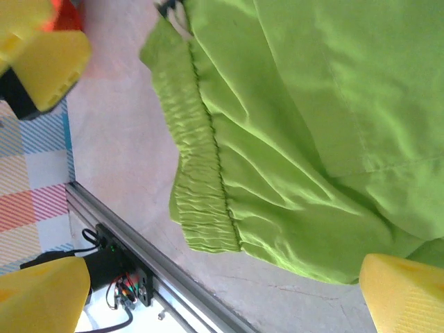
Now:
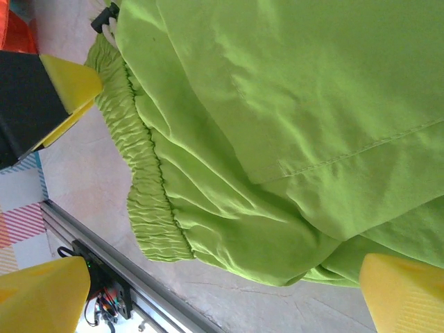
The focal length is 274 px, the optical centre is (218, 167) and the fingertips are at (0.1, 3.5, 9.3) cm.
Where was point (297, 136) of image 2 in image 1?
[397, 129]
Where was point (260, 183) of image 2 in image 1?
[338, 177]
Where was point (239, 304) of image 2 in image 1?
[275, 303]
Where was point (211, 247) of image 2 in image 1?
[268, 239]
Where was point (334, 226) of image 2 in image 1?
[421, 224]
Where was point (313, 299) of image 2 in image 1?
[363, 305]
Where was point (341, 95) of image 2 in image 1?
out of view
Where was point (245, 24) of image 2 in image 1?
[356, 9]
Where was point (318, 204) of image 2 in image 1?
[405, 201]
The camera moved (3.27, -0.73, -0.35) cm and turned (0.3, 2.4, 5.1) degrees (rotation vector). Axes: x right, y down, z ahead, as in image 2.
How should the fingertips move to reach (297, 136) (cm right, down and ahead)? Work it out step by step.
In image 1: (397, 129)
Lens distortion: small
With the camera's turn undone = (397, 129) rotated by (-0.3, -2.4, -5.1) degrees = (377, 117)
Parallax in x = 377 - 297 = 80 px
Pixels from centre = 377 - 218 = 159 px
Depth = (focal length * move right - pixels from centre * move ahead) / parallax = (274 * 3.27 - 159 * (-0.35)) / 80 = (895.98 - (-55.65)) / 80 = 951.63 / 80 = 11.9 cm
Right of the camera = (x - centre x) * depth / focal length = (297 - 218) * 11.9 / 274 = 3.4 cm
Down from the camera = (y - centre y) * depth / focal length = (136 - 167) * 11.9 / 274 = -1.3 cm
Offset = (right, down, depth) - fingertips = (3.4, -1.3, 11.9) - (0.1, 3.5, 9.3) = (3.3, -4.8, 2.6) cm
Between the fingers? no
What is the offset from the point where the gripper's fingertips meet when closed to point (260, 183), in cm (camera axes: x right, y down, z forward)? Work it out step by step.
In image 1: (338, 177)
Lens distortion: small
With the camera's turn undone = (338, 177) rotated by (-0.3, -2.4, -5.1) degrees = (325, 168)
Parallax in x = 325 - 260 = 65 px
Pixels from centre = 325 - 218 = 107 px
Depth = (focal length * move right - pixels from centre * move ahead) / parallax = (274 * 3.27 - 107 * (-0.35)) / 65 = (895.98 - (-37.45)) / 65 = 933.43 / 65 = 14.4 cm
Right of the camera = (x - centre x) * depth / focal length = (260 - 218) * 14.4 / 274 = 2.2 cm
Down from the camera = (y - centre y) * depth / focal length = (183 - 167) * 14.4 / 274 = 0.8 cm
Offset = (right, down, depth) - fingertips = (2.2, 0.8, 14.4) - (0.1, 3.5, 9.3) = (2.1, -2.7, 5.1) cm
Between the fingers? no
